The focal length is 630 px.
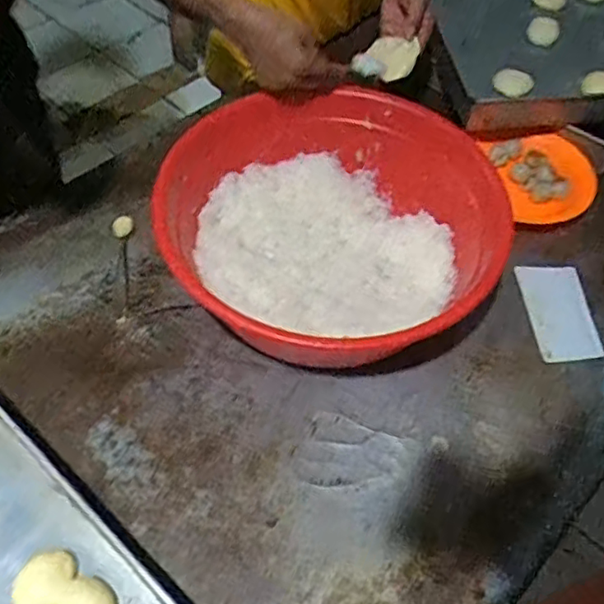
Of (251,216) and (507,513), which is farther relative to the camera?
(251,216)

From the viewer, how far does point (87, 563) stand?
0.646 meters

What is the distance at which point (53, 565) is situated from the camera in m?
0.622

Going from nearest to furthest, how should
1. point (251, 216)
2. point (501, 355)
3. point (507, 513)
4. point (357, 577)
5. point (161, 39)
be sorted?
point (357, 577) → point (507, 513) → point (501, 355) → point (251, 216) → point (161, 39)

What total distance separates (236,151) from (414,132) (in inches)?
13.54

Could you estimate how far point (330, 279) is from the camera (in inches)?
33.43

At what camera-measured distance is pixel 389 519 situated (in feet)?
2.280

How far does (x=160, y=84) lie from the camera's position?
2.363 meters

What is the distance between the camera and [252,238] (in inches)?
34.38

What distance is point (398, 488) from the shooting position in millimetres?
716

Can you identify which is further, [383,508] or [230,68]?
[230,68]

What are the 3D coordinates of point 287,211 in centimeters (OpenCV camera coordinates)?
(-2.1, -12.9, 90.6)

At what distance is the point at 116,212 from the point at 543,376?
64.2 centimetres

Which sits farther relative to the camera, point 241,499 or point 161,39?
point 161,39

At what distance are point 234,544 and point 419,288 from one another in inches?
15.41

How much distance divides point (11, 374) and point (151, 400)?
0.564 ft

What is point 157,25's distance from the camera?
7.299ft

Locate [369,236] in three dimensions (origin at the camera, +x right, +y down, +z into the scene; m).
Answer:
(0.096, -0.092, 0.892)

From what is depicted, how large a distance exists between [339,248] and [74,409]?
0.401 metres

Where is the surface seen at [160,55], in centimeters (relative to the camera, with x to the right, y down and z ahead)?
(-51.0, -89.0, 228.5)

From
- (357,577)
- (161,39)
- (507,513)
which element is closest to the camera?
(357,577)

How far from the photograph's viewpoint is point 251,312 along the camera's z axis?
0.809m

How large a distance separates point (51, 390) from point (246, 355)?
23.7 centimetres
